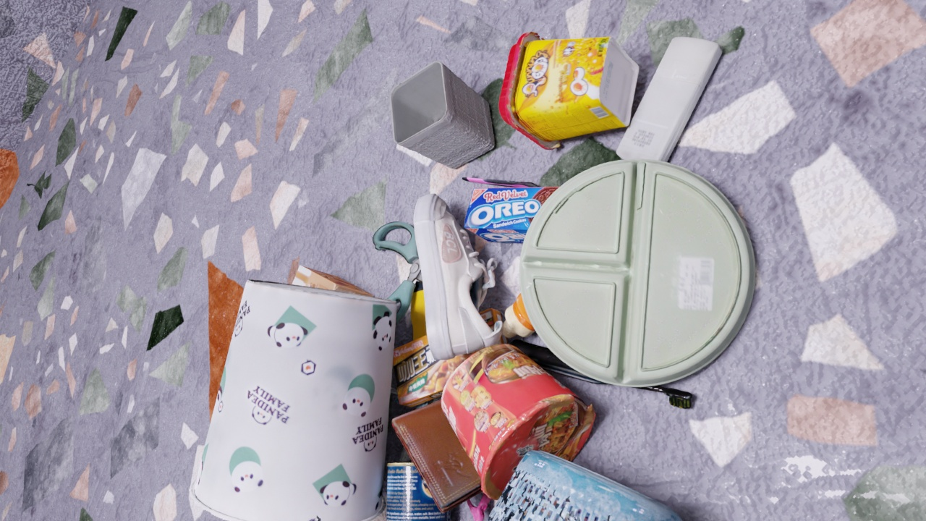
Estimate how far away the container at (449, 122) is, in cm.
87.3
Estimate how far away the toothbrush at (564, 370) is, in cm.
70.4
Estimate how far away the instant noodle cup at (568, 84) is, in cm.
75.4
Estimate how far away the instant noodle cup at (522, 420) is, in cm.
69.2
